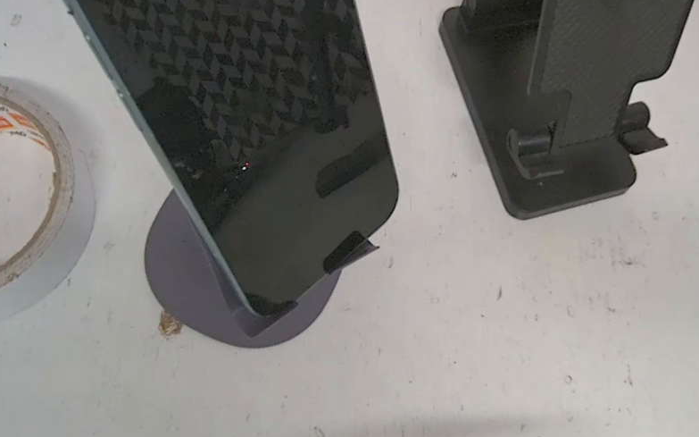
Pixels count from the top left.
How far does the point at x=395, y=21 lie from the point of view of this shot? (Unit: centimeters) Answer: 33.6 centimeters
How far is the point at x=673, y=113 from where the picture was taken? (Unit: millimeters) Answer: 326 millimeters
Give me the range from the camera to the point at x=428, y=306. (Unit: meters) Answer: 0.269 meters
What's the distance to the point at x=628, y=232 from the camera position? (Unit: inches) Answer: 11.6 inches
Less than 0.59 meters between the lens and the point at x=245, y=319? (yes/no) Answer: Yes
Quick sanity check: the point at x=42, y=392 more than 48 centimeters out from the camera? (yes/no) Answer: No
